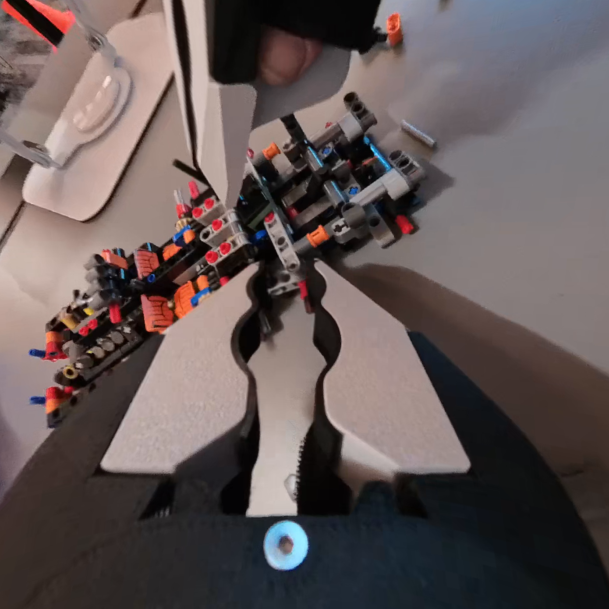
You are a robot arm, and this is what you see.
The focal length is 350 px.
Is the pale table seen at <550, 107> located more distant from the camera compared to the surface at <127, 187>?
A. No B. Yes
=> A
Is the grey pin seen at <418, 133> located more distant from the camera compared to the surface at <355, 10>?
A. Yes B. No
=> A
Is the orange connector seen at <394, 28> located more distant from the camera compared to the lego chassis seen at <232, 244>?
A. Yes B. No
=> A
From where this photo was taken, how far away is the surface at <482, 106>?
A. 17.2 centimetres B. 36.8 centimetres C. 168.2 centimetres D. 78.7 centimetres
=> A
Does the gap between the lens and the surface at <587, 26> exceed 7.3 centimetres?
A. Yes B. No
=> A
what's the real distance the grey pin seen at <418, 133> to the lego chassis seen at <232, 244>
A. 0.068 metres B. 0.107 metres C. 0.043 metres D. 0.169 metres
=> B
